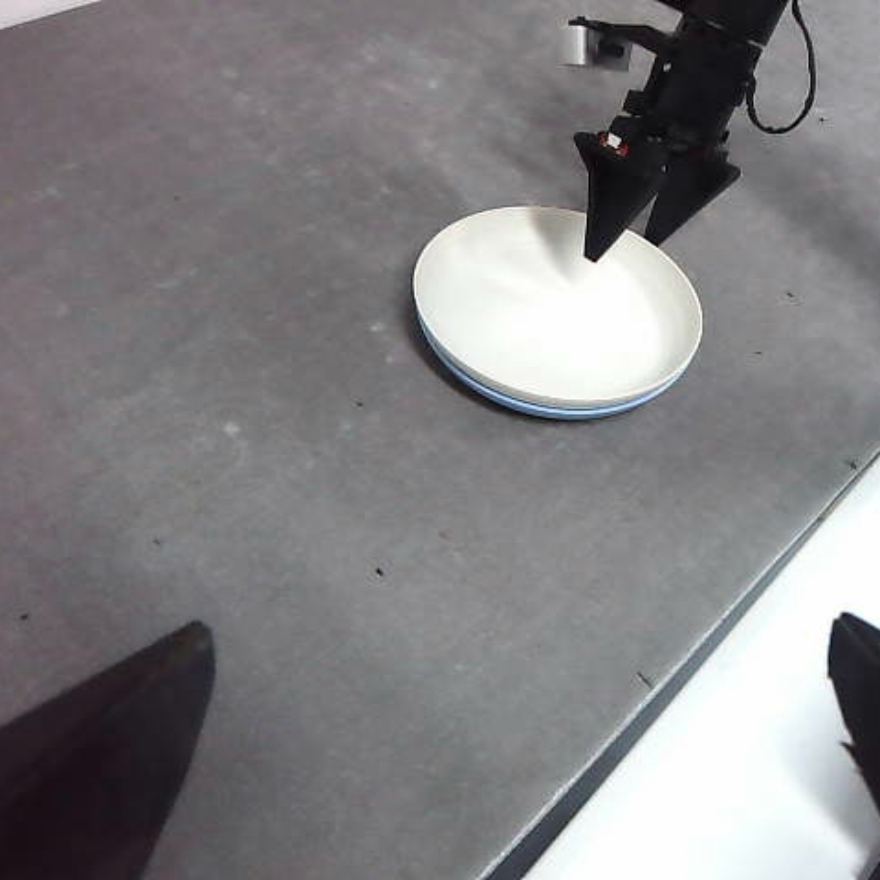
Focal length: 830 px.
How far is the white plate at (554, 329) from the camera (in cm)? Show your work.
Physical size ~ 20.0 cm
Edge pixels: (421, 257), (690, 360)
Apparent size = sqrt((690 - 421)**2 + (360 - 257)**2) = 288 px
Distance from the camera = focal length * physical size / apparent size = 830 * 20.0 / 288 = 57.6 cm
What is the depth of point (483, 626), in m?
0.463
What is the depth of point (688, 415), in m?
0.574
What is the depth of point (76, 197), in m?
0.617
